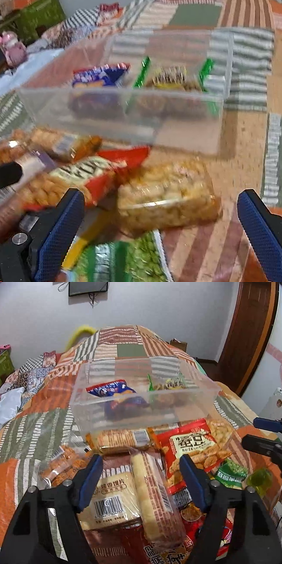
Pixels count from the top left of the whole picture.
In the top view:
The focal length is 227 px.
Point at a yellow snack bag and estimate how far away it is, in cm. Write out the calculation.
Position in the image: (170, 196)
Endpoints: (116, 203), (212, 187)
Size in pixels = √((212 − 116)² + (203 − 187)²) = 97 px
Real size ≈ 7.3 cm
Distance from the camera = focal length × real size ÷ size in pixels = 227 × 7.3 ÷ 97 = 17.1 cm
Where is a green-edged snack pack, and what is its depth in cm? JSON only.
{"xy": [173, 78], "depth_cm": 24.6}
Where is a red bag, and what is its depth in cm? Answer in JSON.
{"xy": [90, 173], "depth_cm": 16.7}
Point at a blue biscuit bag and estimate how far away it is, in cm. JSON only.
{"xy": [100, 74], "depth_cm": 29.5}
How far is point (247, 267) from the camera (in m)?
0.14
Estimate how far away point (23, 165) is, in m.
0.18
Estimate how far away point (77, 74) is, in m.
0.31
